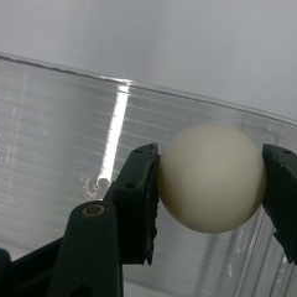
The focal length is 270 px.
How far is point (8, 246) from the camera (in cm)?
24.1
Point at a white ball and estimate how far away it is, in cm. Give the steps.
Location: (212, 178)
Edge pixels: (159, 178), (266, 178)
Size in pixels = 266 - 159 = 107 px
True size ≈ 3.4 cm
Distance from the camera = focal length * true size / size in pixels = 270 * 3.4 / 107 = 8.6 cm
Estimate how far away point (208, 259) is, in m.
0.22
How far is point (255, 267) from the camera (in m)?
0.22
